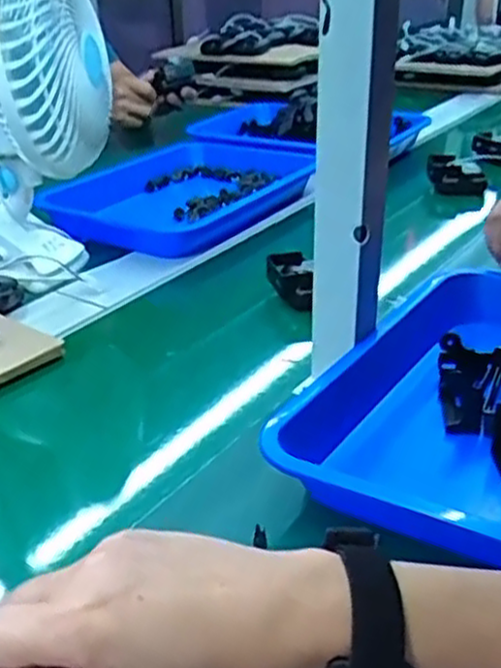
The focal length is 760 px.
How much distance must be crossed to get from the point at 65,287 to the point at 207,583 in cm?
59.4

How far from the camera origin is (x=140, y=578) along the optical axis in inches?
10.96

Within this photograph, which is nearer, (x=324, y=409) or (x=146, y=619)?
(x=146, y=619)

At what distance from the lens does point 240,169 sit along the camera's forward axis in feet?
3.904

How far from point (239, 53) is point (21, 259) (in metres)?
0.966

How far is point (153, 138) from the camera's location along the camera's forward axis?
1.469m

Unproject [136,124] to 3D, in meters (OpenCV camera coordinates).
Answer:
(-0.210, -0.382, 1.407)

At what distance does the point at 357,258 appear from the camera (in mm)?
586

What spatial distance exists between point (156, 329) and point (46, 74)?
0.371 m

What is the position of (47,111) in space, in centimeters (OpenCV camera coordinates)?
(-19.2, -21.0, 72.6)

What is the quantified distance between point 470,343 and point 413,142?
0.658m

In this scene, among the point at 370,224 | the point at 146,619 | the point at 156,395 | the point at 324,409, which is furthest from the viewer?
the point at 156,395

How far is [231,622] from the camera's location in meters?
0.275

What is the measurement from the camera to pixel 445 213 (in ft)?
3.694

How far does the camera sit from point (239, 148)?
122.2 centimetres

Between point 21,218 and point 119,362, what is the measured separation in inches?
9.22

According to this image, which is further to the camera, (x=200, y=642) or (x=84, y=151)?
(x=84, y=151)

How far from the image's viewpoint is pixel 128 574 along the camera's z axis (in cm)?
27.9

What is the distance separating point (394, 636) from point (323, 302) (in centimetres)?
37.3

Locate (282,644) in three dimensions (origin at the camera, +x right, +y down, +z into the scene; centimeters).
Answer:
(1.2, 11.5, 27.6)

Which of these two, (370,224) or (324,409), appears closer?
(370,224)

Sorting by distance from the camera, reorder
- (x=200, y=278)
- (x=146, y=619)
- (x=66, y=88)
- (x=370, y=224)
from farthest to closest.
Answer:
(x=200, y=278) > (x=66, y=88) > (x=370, y=224) > (x=146, y=619)

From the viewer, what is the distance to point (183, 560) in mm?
294
